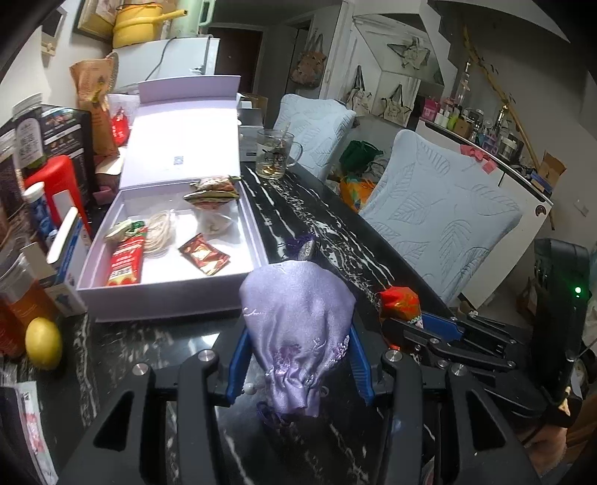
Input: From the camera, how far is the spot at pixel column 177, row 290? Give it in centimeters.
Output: 20.3cm.
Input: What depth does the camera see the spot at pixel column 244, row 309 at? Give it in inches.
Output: About 4.0in from the camera.
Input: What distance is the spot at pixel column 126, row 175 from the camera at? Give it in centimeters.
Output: I'd estimate 30.1cm.
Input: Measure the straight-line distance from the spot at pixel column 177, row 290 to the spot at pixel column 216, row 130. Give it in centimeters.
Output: Just about 32.2cm.
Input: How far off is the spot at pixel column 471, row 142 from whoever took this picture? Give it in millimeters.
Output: 1062mm.
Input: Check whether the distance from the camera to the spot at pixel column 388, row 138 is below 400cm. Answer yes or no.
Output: Yes.
